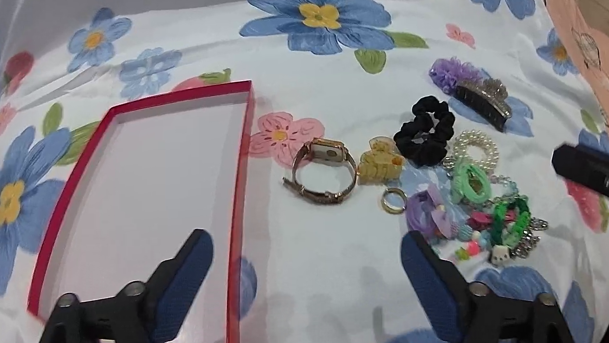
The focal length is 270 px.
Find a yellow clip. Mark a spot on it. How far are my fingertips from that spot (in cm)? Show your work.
Where the fingertips would meet: at (306, 231), depth ≈ 13.1 cm
Yellow clip: at (380, 163), depth ≈ 22.5 cm
Forward = object depth - fingertip depth = 22.5 - 13.1 = 9.4 cm
Right of the fingertips ≈ 6.3 cm
Down from the fingertips ≈ -3.2 cm
Straight-line distance = sqrt(forward^2 + right^2 + down^2) = sqrt(9.4^2 + 6.3^2 + (-3.2)^2) = 11.8 cm
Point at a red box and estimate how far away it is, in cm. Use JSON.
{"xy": [236, 223], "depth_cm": 18.9}
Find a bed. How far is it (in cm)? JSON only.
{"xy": [214, 17], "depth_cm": 41.2}
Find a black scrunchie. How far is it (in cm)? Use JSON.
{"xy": [427, 131], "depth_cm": 26.2}
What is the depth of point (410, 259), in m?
0.10
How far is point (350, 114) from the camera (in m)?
0.29
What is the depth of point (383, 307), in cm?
16.2
